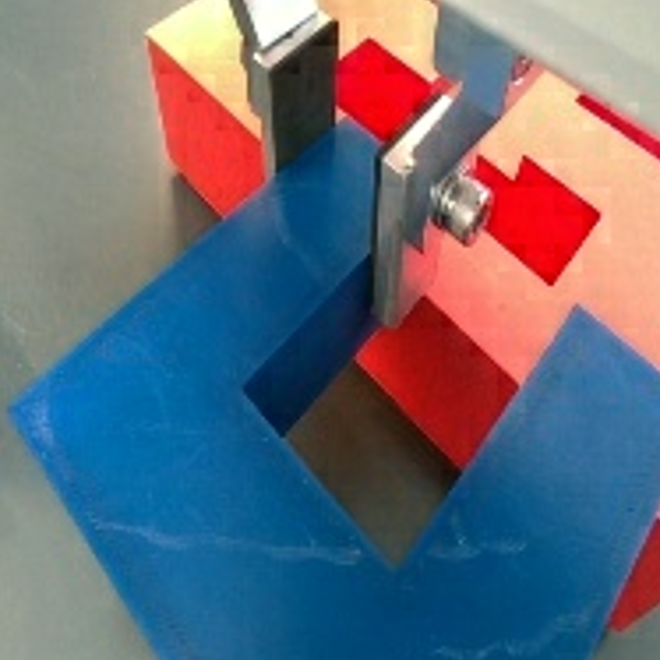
Question: Say which is nearer to the lens: the surface at (x=213, y=315) or the surface at (x=428, y=365).
Answer: surface at (x=213, y=315)

Question: How far off is the surface at (x=644, y=630) from whoever took this picture? [meters] Leave out the unit.
Answer: 0.18

Question: What depth would a depth sensor at the camera report for the surface at (x=15, y=298)? [meters] Leave out the unit.
Answer: 0.22

Question: depth from camera for the surface at (x=555, y=492)
[meters] Leave out the unit.
Answer: 0.11

